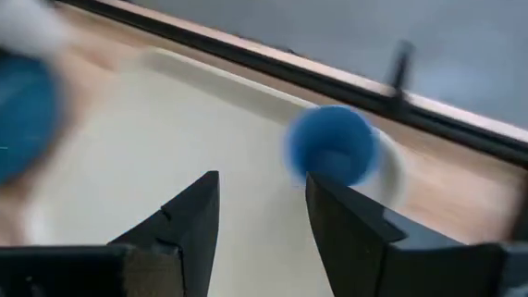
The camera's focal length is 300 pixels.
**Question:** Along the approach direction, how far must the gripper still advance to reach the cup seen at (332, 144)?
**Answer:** approximately 22.3 centimetres

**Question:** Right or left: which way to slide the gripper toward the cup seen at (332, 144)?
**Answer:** right

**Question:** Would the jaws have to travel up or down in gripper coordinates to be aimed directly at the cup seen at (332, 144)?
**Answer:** down

